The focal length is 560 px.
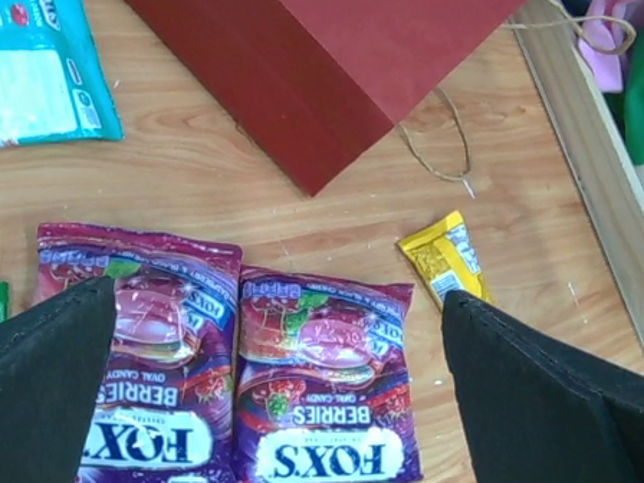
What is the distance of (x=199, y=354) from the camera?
34.6 cm

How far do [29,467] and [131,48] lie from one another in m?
0.379

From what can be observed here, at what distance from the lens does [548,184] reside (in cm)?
58.8

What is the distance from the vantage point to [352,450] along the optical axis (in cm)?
36.8

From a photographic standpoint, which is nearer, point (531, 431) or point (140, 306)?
point (531, 431)

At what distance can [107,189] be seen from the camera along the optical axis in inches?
14.72

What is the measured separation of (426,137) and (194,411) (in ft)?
1.070

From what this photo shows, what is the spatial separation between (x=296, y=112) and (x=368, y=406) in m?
0.205

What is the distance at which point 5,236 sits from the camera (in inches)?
13.17

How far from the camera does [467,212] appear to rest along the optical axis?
524 millimetres

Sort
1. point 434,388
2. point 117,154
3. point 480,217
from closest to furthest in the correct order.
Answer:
point 117,154 → point 434,388 → point 480,217

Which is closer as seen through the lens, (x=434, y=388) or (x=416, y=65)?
(x=416, y=65)

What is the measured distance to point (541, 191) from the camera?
58.0 centimetres

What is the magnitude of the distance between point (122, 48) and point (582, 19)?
448 millimetres

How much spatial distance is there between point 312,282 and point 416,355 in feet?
0.378

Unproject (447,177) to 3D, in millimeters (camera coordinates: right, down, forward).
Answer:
(114, -59, 523)

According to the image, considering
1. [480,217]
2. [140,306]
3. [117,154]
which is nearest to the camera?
[140,306]

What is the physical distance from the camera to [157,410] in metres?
0.328

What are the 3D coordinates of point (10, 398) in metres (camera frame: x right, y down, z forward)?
(-0.052, 0.026, 0.090)

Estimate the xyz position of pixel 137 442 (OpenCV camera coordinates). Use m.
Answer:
(-0.105, 0.114, 0.315)

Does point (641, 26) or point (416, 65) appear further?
point (641, 26)

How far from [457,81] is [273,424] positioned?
0.390 meters

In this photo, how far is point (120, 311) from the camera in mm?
330
